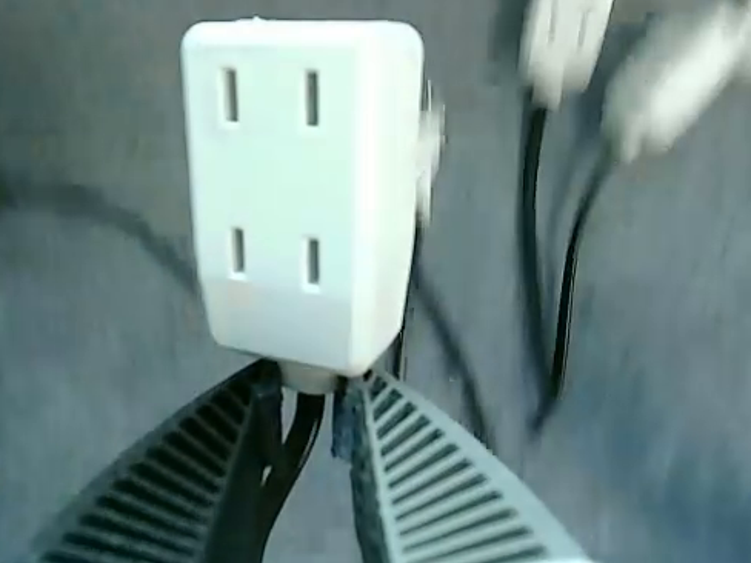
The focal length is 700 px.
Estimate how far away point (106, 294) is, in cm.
32.0
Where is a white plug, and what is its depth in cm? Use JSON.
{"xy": [303, 114], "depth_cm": 10.0}
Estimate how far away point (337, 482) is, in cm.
30.6
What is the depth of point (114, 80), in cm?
31.1
